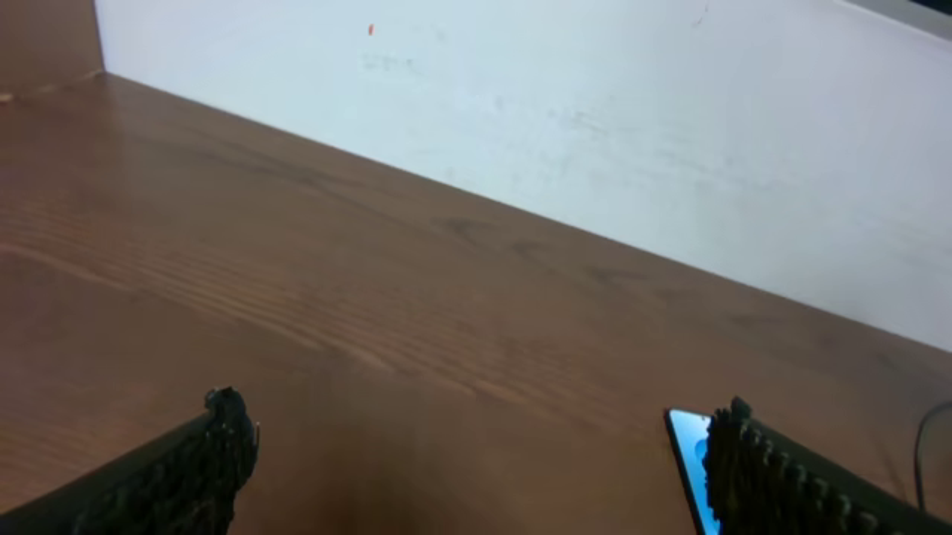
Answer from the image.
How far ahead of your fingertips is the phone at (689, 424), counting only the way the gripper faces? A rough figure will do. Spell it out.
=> twenty-seven centimetres
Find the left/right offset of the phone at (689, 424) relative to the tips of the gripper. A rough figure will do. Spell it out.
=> right: twenty centimetres
